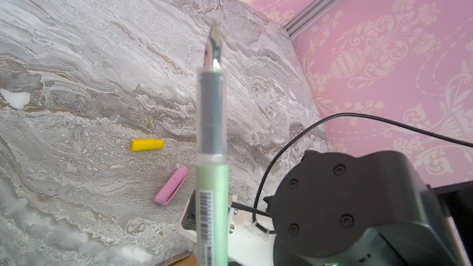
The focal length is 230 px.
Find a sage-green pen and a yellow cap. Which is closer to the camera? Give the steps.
Sage-green pen: pixel (215, 248), depth ≈ 8.0 cm
Yellow cap: pixel (138, 143), depth ≈ 26.7 cm
Depths: 8.0 < 26.7
Closer: sage-green pen
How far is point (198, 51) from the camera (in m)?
0.417
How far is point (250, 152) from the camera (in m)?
0.421
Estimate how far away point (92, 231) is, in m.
0.218
